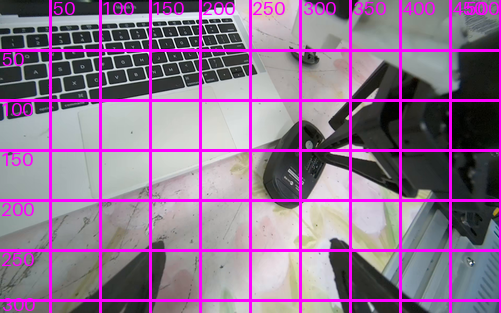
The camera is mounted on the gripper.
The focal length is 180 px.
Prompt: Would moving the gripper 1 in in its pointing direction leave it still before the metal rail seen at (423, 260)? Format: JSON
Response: {"value": true}

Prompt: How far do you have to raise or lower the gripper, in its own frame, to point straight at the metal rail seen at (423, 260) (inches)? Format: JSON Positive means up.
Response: {"up_in": -4.9}

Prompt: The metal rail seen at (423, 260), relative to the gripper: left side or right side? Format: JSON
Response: {"value": "right"}

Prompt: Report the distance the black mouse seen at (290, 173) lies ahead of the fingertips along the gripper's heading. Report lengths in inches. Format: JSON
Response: {"value_in": 3.6}

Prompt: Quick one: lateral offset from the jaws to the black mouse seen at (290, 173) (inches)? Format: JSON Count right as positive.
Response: {"right_in": 1.8}

